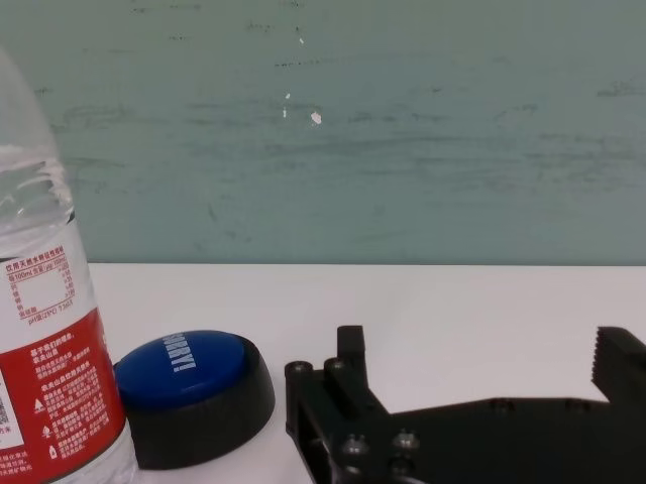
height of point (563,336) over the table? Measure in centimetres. 0.0 cm
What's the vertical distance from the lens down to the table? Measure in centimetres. 18.5 cm
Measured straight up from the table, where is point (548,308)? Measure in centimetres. 0.0 cm
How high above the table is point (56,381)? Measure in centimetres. 7.8 cm
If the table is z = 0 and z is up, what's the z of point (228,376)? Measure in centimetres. 3.5 cm
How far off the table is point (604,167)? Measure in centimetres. 7.4 cm
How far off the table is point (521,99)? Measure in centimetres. 12.6 cm
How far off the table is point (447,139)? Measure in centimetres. 10.1 cm
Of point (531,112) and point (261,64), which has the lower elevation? Point (531,112)
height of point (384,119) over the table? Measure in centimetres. 11.9 cm
